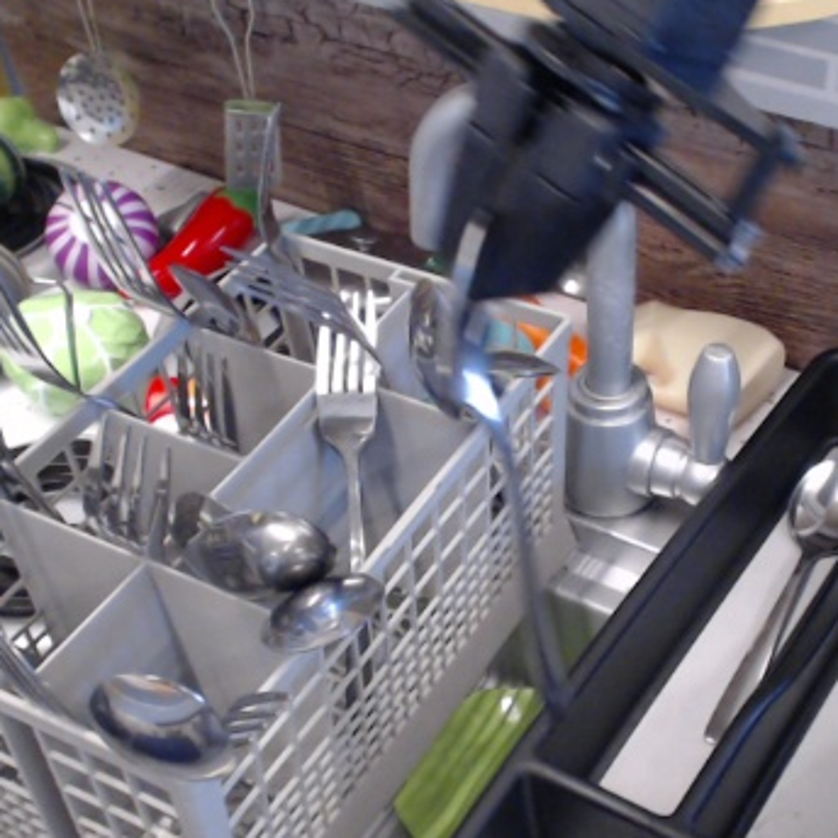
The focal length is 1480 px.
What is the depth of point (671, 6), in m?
0.30
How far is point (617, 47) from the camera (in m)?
0.31
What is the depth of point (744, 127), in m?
0.30
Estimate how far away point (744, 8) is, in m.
0.33
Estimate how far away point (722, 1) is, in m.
0.32
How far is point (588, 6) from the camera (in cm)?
31.1
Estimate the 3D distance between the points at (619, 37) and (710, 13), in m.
0.03
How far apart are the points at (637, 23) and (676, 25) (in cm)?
1.0
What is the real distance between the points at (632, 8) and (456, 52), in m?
0.05
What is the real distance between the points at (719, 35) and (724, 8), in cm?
0.8
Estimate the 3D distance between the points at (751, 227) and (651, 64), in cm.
4.0
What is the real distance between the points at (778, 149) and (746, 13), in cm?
4.9
